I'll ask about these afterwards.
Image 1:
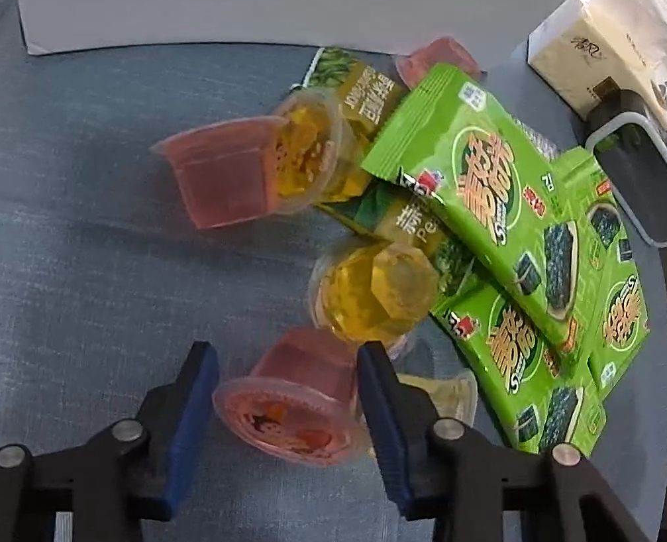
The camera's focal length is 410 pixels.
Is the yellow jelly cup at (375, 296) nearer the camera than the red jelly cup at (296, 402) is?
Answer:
no
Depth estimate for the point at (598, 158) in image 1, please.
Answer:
approx. 27.8 centimeters
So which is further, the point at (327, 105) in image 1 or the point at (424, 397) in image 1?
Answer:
the point at (327, 105) in image 1
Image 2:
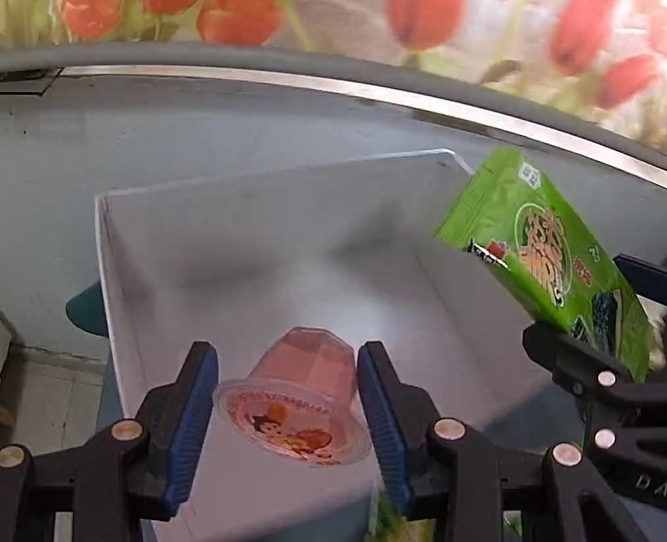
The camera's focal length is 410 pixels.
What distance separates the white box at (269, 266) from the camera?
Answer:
approx. 34.9 centimeters
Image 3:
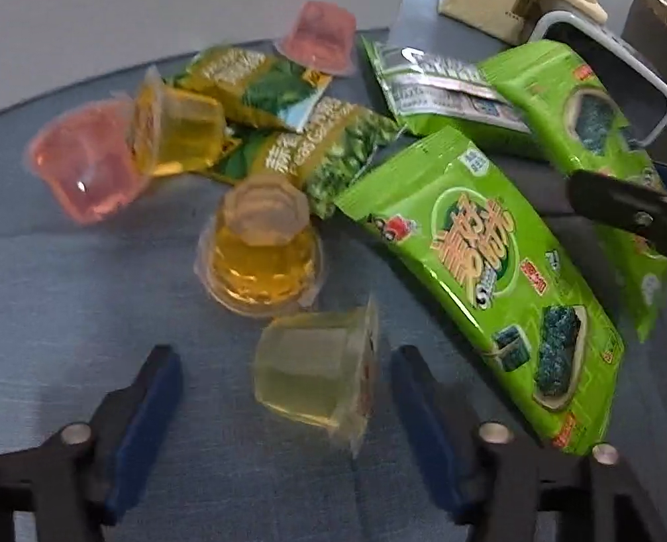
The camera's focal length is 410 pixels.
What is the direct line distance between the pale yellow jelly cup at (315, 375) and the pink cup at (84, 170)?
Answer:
approx. 10.6 centimeters
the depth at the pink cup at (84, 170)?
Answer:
approx. 12.2 centimeters
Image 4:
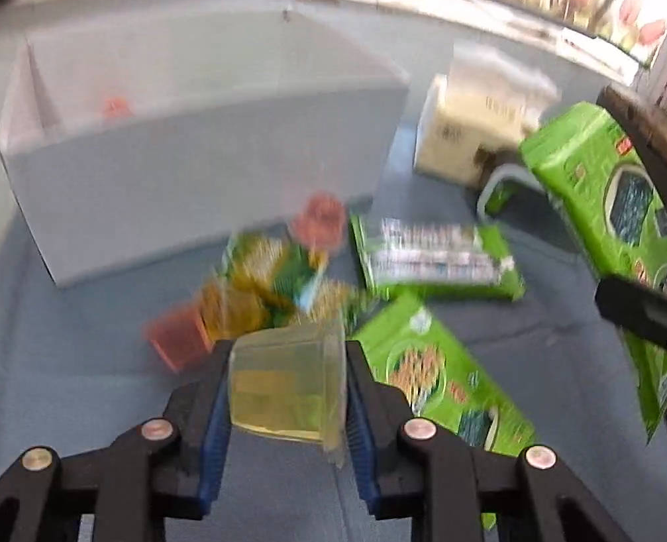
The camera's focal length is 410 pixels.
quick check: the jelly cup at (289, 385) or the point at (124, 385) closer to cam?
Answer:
the jelly cup at (289, 385)
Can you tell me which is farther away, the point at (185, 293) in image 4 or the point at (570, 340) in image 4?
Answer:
the point at (570, 340) in image 4
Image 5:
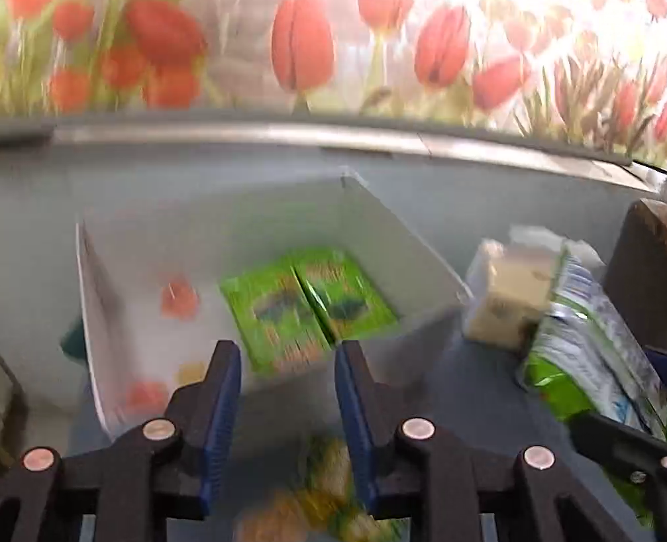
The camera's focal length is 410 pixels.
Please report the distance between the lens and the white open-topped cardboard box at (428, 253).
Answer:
approx. 35.8 centimeters
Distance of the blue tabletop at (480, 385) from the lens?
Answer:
approx. 40.0 centimeters
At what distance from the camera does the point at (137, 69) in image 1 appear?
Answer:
approx. 14.4 centimeters
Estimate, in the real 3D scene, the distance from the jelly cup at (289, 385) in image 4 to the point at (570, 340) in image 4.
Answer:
approx. 30.5 centimeters
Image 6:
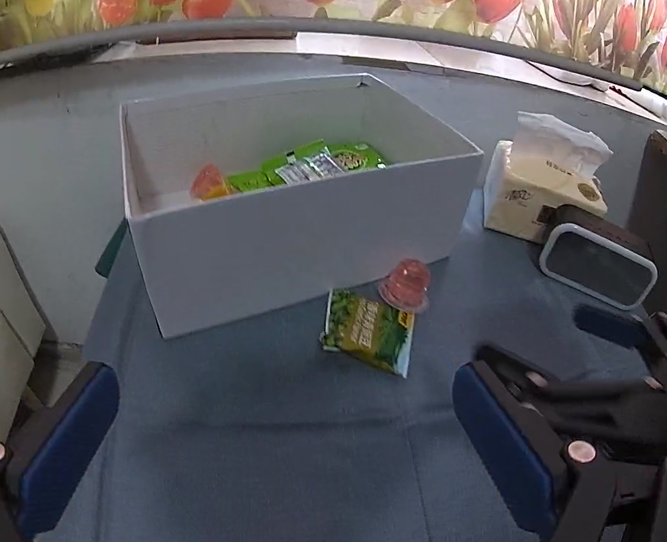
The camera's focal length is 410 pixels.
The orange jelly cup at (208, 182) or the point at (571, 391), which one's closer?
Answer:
the point at (571, 391)
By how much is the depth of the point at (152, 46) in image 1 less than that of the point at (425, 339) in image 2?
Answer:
20.9 centimeters
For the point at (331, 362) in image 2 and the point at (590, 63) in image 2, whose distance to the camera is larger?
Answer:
the point at (590, 63) in image 2
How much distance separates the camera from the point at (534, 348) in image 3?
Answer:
approx. 13.8 centimeters
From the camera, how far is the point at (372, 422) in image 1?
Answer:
approx. 9.9 centimeters
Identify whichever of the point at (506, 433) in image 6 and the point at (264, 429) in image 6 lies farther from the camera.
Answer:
the point at (264, 429) in image 6
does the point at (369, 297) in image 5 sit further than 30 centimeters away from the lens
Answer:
yes
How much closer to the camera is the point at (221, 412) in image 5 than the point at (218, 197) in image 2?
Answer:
17.9 centimeters
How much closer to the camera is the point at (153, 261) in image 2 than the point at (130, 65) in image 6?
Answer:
15.0 centimeters
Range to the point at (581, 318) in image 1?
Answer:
approx. 16.8 centimeters
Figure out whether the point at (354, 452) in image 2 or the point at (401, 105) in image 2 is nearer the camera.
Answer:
the point at (354, 452) in image 2
